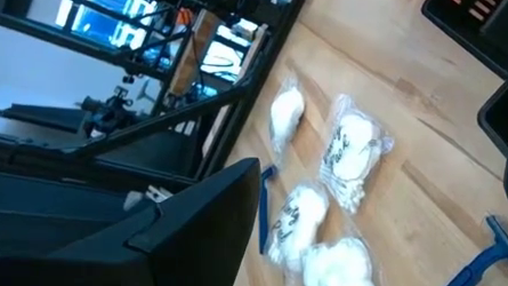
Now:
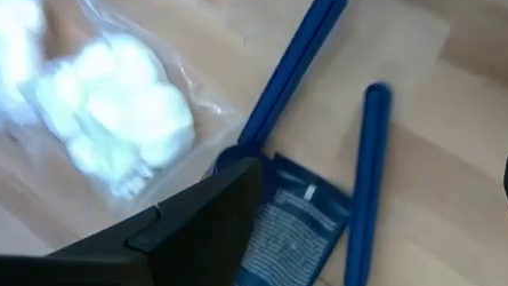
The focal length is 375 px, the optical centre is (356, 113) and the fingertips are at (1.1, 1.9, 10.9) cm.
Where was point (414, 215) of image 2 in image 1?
out of view
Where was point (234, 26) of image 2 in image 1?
[417, 261]
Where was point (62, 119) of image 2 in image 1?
[311, 279]
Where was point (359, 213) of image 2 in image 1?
out of view
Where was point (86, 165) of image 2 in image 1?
out of view
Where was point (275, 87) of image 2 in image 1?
out of view
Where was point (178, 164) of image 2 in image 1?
out of view
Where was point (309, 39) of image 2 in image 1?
out of view
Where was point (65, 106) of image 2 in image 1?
[316, 273]
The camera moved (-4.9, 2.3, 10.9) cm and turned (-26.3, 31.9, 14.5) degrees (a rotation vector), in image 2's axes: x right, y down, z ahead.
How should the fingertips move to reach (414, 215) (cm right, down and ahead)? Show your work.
In image 1: out of view, so can't triangulate
Depth by eye ≈ 15.5 cm
Right of the camera = (x - centre x) × depth / focal length = (414 - 356) × 15.5 / 375 = 2.4 cm
Down from the camera = (y - centre y) × depth / focal length = (215 - 113) × 15.5 / 375 = 4.2 cm
Offset = (right, down, depth) - fingertips = (2.4, 4.2, 15.5) - (1.1, 1.9, 10.9) = (1.3, 2.3, 4.6) cm
Between the fingers? no
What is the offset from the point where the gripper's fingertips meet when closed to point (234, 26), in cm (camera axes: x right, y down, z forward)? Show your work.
In image 1: (417, 261)
Lens distortion: small
Without the rotation = (417, 261) rotated by (26.3, -31.9, -14.5) degrees = (214, 90)
Shift in y = 90 - 26 = 64 px
Pixels from centre = 90 - 113 = -23 px
Depth = (focal length × move down - pixels from centre × move ahead) / shift = (375 × 2.3 - (-23) × 10.9) / 64 = (862.5 - (-250.7)) / 64 = 1113.2 / 64 = 17.4 cm
Right of the camera = (x - centre x) × depth / focal length = (234 - 356) × 17.4 / 375 = -5.7 cm
Down from the camera = (y - centre y) × depth / focal length = (26 - 113) × 17.4 / 375 = -4.0 cm
Offset = (right, down, depth) - fingertips = (-5.7, -4.0, 17.4) - (1.1, 1.9, 10.9) = (-6.8, -5.9, 6.5) cm
Between the fingers? no
